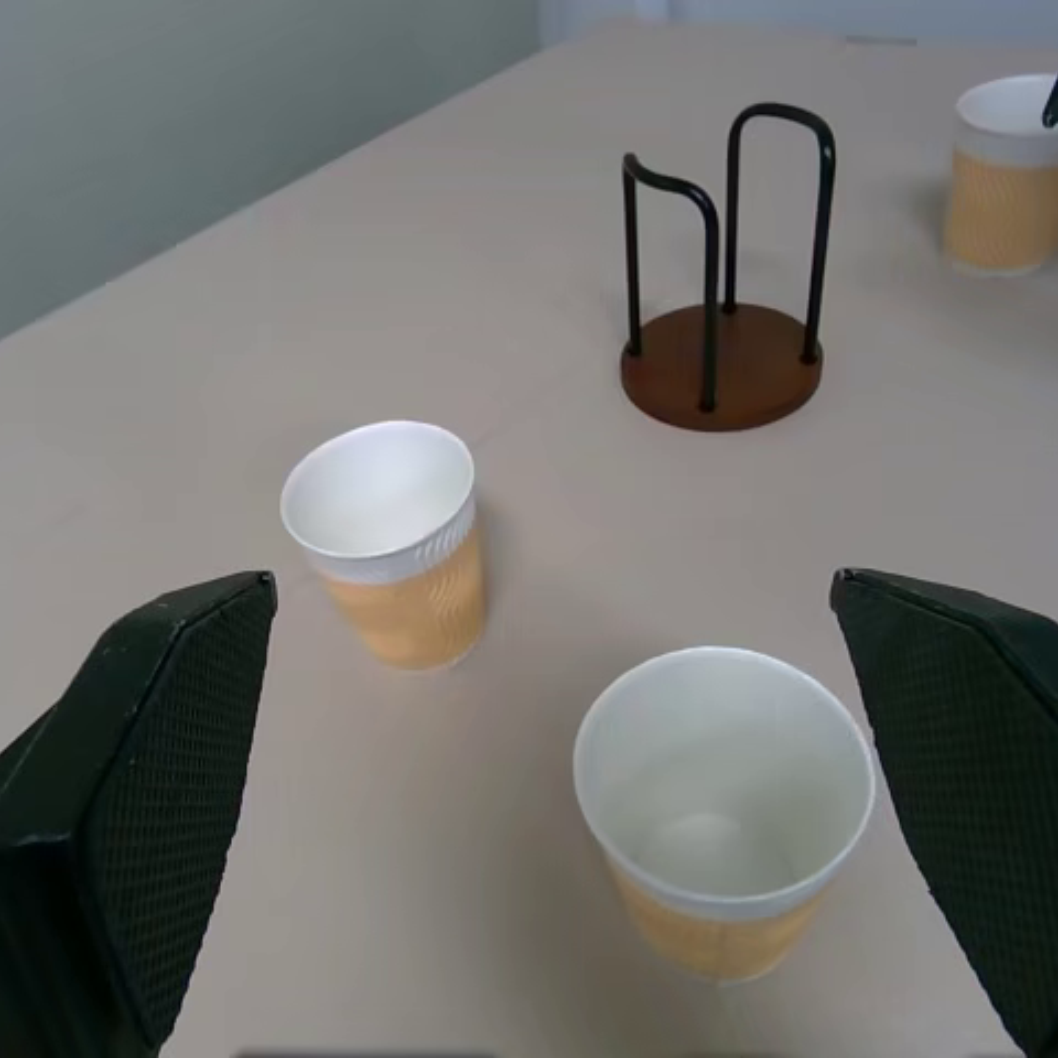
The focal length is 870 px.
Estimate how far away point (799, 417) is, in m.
0.423
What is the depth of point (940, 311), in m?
0.457
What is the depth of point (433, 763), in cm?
32.9
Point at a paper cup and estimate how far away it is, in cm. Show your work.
Location: (378, 505)
Edge pixels: (372, 426), (393, 665)
Apparent span = sqrt((393 - 372)**2 + (665 - 426)**2) = 240 px
Physical span ~ 9.7 cm
Depth = focal length * physical span / apparent span = 870 * 9.7 / 240 = 35.2 cm
